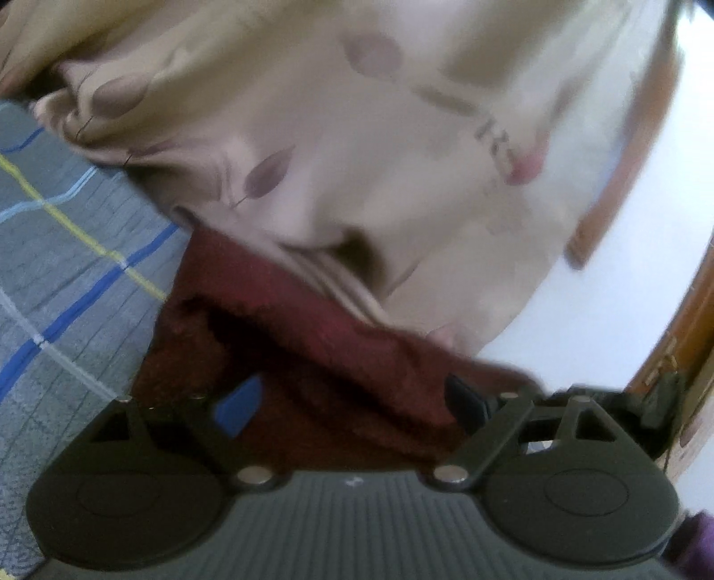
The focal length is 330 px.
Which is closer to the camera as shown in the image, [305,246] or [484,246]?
[305,246]

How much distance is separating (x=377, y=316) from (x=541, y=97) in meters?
0.389

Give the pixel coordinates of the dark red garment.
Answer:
(312, 357)

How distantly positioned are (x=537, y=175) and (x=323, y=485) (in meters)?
0.537

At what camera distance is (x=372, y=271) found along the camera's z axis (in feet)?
1.420

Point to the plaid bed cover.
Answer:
[67, 250]

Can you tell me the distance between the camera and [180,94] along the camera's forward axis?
26.4 centimetres

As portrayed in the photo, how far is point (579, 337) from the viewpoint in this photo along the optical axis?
597 mm

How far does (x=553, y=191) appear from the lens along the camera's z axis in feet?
1.500

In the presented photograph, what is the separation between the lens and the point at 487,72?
0.350 metres

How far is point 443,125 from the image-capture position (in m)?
0.355

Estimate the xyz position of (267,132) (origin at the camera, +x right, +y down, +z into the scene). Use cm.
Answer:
(-11.5, -21.3, 38.8)

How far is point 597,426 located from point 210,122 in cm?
45.2

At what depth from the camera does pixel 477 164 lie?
0.349 metres

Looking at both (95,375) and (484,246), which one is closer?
(95,375)

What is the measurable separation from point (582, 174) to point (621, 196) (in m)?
0.127

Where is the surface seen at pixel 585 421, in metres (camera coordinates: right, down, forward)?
(0.070, 0.039, 0.078)

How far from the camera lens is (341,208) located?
372mm

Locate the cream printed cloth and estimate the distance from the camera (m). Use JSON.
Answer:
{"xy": [357, 133], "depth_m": 0.381}
